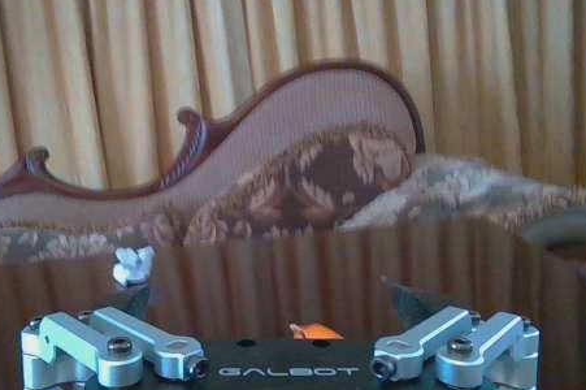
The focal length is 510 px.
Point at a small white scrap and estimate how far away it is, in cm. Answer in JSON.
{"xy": [131, 268], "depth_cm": 52.1}
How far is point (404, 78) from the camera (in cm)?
227.9
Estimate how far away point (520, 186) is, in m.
1.08
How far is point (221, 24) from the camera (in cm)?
221.0
